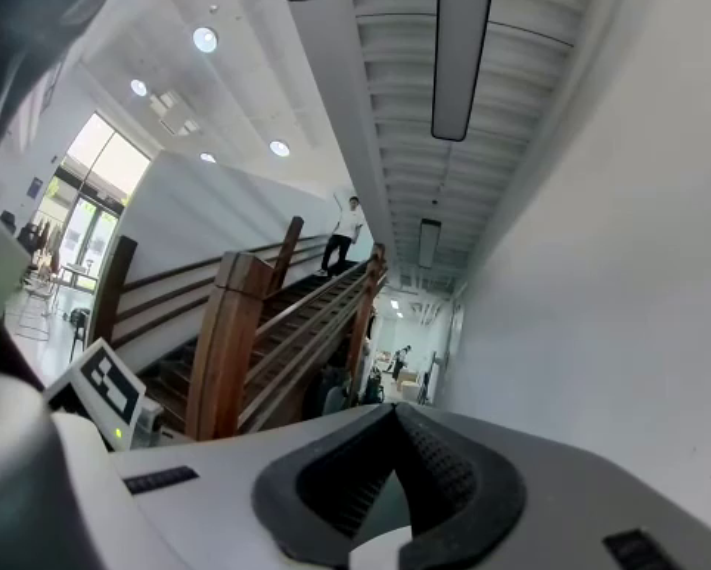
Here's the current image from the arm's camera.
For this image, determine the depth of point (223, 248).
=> 2422mm.
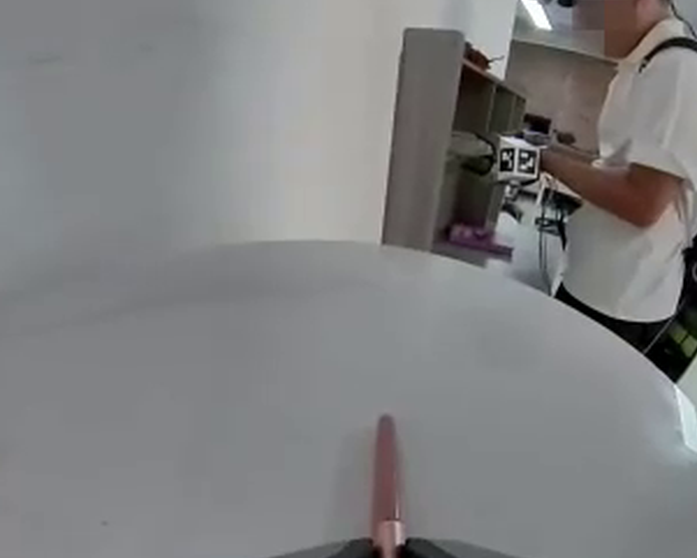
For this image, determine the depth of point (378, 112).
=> 767mm.
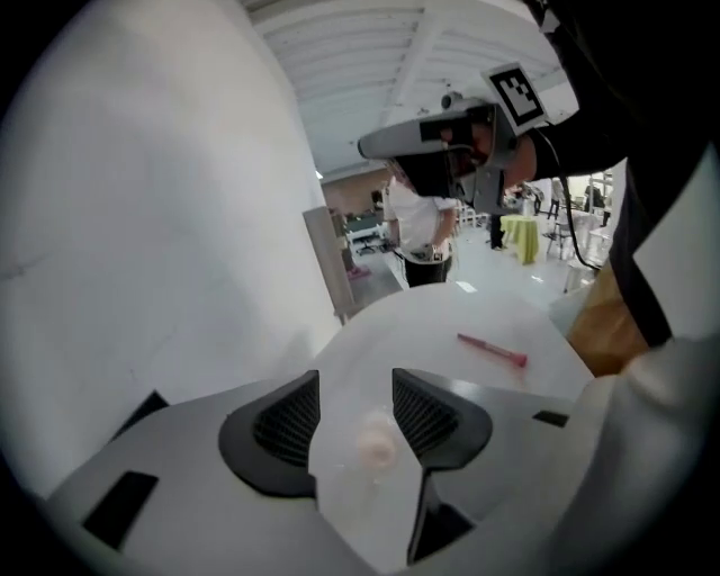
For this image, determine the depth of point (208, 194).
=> 238mm.
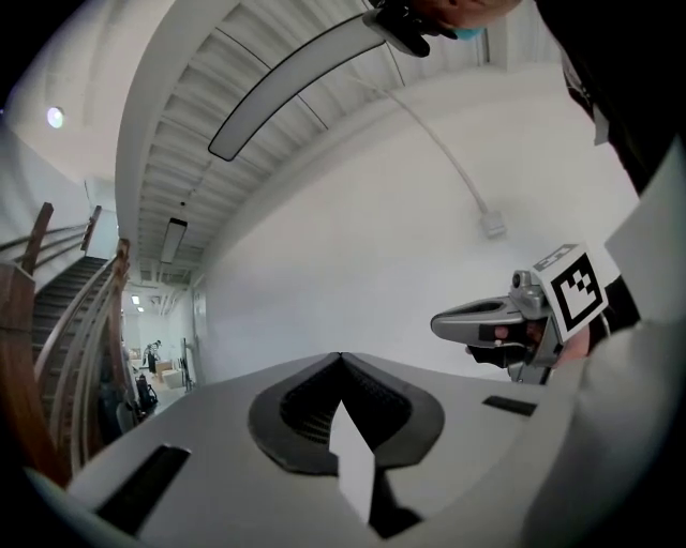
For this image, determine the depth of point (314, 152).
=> 1090mm.
